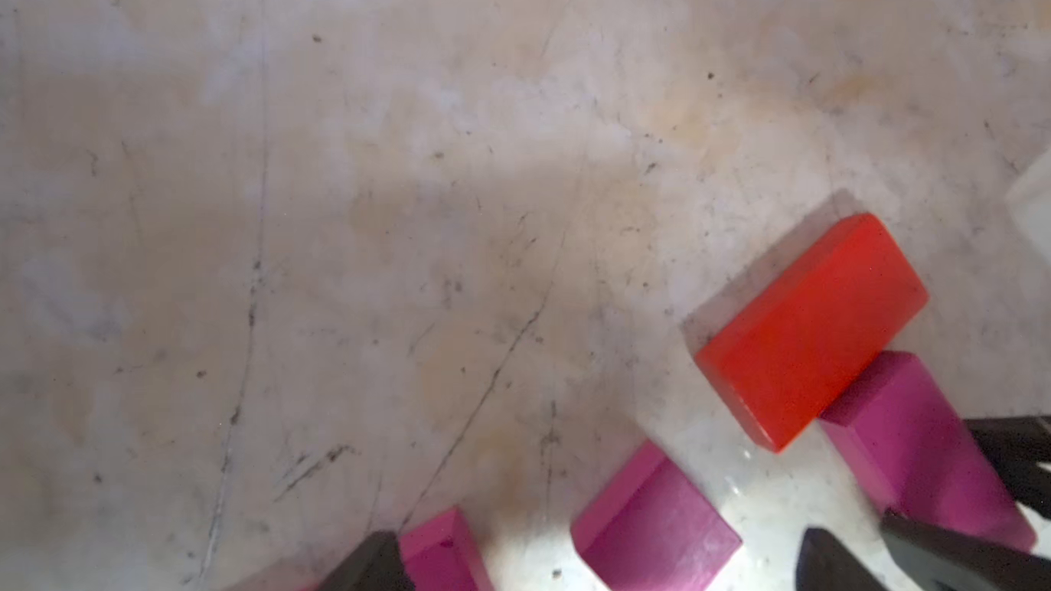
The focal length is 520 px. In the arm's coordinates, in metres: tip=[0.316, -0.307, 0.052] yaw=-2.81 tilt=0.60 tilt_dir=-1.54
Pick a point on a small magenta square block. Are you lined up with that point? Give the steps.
Small magenta square block: pixel (655, 559)
Spot straight below the gripper: (563, 489)
Gap right in the image ~ 0.020 m
Gap up in the image ~ -0.012 m
Image right, in the arm's axes = (cos(yaw), sin(yaw)) = (cos(-2.81), sin(-2.81)) = (-0.946, -0.326)
Image up, in the arm's axes = (-sin(yaw), cos(yaw)) = (0.326, -0.946)
Move = gap right * image right + gap up * image up = 0.020 * (-0.946, -0.326) + (-0.012) * (0.326, -0.946) = (-0.023, 0.005) m
Target = tip + move = (0.316, -0.307) + (-0.023, 0.005) = (0.293, -0.302) m
Length of the move = sqrt((-0.023)**2 + 0.005**2) = 0.024 m
Lined up (within 0.02 m)? 0.024 >= 0.02, so no
